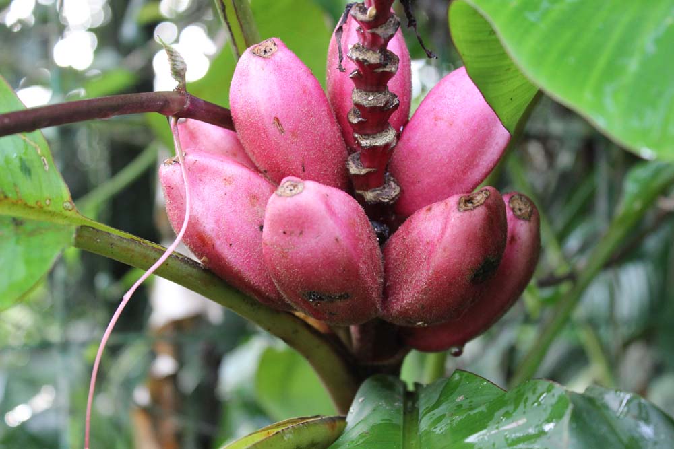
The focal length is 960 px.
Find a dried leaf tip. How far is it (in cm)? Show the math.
Position in the image: (175, 65)
Edges: (158, 36), (185, 90)
Size in the image = √((185 − 158)² + (90 − 36)²) = 60 px
Actual size ≈ 2.0 cm
Depth = focal length × actual size ÷ size in the image = 960 × 2.0 ÷ 60 = 32.0 cm
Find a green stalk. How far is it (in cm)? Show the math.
Position in the image: (236, 301)
Edges: (84, 219), (359, 380)
Size in the image = √((359 − 84)² + (380 − 219)²) = 319 px
Actual size ≈ 11.4 cm
Depth = focal length × actual size ÷ size in the image = 960 × 11.4 ÷ 319 = 34.3 cm
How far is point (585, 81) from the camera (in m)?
0.257
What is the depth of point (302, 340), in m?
0.352
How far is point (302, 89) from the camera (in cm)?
32.5
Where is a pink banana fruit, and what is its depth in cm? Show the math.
Position in the image: (495, 287)
Edges: (441, 350), (538, 213)
Size in the image = √((538 − 441)² + (350 − 213)²) = 168 px
Actual size ≈ 6.1 cm
Depth = focal length × actual size ÷ size in the image = 960 × 6.1 ÷ 168 = 34.9 cm
